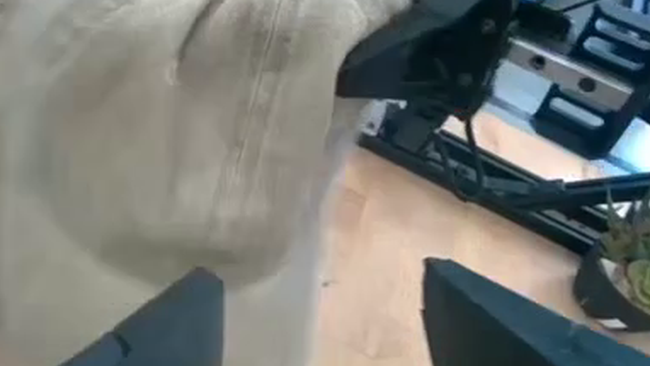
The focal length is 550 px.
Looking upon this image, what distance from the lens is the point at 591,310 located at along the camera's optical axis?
581 millimetres

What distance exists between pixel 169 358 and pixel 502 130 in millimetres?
709

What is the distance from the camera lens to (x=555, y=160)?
0.727 metres

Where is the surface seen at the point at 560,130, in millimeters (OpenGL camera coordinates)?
(98, 22, -243)

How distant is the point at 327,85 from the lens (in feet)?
0.593

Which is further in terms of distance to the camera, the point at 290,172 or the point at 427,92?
the point at 427,92

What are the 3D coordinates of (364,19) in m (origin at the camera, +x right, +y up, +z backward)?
(0.013, 0.056, -0.190)

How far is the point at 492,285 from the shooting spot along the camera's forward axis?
0.094 metres

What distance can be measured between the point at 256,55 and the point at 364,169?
440 millimetres

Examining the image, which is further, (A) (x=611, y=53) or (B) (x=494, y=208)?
(B) (x=494, y=208)

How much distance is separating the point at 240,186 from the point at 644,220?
19.88 inches

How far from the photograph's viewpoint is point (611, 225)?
0.578 metres

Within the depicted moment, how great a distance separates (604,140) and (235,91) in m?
0.159

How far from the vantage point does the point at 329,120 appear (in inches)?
7.26

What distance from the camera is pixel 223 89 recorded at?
173 mm

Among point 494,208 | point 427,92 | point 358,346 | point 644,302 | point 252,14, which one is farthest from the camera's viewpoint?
point 494,208

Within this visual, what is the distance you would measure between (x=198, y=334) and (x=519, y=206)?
0.600 metres

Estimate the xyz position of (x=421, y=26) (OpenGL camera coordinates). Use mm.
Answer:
(33, 56, -200)

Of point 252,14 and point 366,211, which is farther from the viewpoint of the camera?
point 366,211

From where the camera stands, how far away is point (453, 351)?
0.308 ft

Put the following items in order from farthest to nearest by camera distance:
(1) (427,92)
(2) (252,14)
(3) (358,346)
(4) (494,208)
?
1. (4) (494,208)
2. (3) (358,346)
3. (1) (427,92)
4. (2) (252,14)

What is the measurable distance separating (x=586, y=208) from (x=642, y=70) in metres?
0.473

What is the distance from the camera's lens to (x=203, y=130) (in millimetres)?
175
